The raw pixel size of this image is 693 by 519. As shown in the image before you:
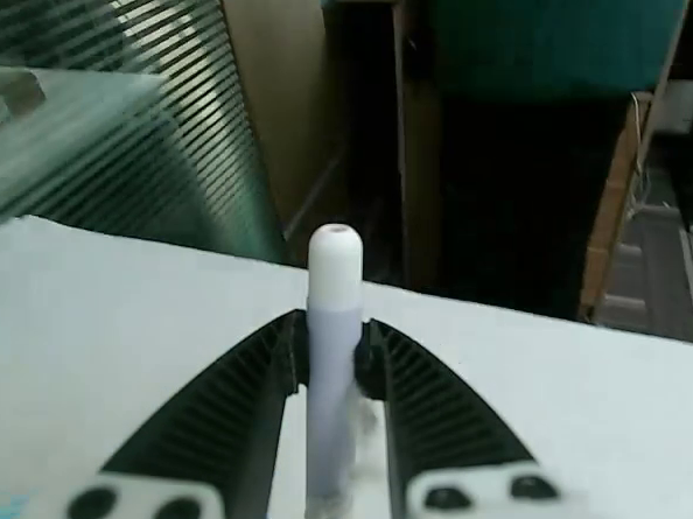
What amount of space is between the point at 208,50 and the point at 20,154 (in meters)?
0.46

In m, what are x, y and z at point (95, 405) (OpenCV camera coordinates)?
(-0.223, 0.129, 0.476)

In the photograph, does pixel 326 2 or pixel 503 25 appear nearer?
pixel 503 25

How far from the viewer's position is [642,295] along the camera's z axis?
150.6cm

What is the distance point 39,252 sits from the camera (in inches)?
26.24

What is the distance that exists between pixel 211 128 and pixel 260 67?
9.05 inches

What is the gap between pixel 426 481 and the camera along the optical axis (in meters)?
0.08

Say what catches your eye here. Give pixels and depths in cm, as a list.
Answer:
- white pen [334, 265]: 13.1 cm

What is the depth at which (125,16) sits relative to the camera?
0.90 meters

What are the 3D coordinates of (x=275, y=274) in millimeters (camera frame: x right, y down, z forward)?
(-79, 17, 590)

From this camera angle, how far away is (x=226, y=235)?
122.1cm

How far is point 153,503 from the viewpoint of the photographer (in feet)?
0.25

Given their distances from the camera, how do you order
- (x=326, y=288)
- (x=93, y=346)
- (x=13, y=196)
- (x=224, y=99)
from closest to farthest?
1. (x=326, y=288)
2. (x=93, y=346)
3. (x=13, y=196)
4. (x=224, y=99)

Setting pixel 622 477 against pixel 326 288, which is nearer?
pixel 326 288

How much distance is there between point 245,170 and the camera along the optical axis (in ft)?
4.11

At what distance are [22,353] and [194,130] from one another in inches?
26.03

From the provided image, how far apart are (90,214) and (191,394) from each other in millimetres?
863

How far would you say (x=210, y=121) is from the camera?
44.28 inches
